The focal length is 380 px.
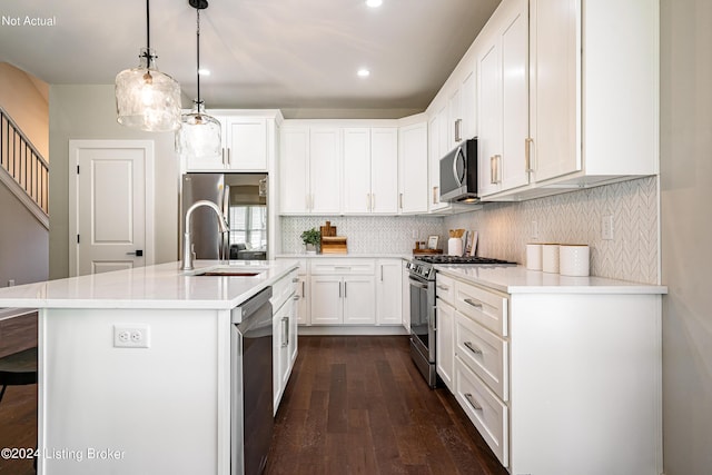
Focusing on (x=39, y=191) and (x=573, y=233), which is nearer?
(x=573, y=233)

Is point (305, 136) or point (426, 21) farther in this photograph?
point (305, 136)

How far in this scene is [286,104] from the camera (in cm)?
461

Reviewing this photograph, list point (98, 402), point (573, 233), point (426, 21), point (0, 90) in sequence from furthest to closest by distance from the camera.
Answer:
point (0, 90), point (426, 21), point (573, 233), point (98, 402)

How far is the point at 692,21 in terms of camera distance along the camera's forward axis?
4.72 ft

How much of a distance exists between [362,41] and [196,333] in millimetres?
2759

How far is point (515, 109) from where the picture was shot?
212cm

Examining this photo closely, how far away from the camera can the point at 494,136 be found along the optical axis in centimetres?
241

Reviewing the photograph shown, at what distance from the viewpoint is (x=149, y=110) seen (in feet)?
6.36

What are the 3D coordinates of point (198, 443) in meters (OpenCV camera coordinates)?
(-0.55, 0.72, 1.31)

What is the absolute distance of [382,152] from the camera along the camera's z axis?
4.44 metres

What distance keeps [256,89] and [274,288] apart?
2846mm

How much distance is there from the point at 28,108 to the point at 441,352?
746cm

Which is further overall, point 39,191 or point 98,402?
point 39,191

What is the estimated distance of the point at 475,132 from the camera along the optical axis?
273 cm

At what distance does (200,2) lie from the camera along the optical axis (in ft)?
8.54

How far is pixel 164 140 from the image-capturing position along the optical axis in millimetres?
4246

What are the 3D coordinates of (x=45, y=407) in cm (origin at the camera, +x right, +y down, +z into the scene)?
(-108, 59, 131)

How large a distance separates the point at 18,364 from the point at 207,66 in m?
2.98

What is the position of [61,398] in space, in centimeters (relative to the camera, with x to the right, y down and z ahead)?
(-103, 56, 132)

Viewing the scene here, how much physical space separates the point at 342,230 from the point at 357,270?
2.48 feet

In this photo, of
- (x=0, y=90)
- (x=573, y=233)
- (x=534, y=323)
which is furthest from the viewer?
(x=0, y=90)

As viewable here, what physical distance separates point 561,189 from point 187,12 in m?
2.82
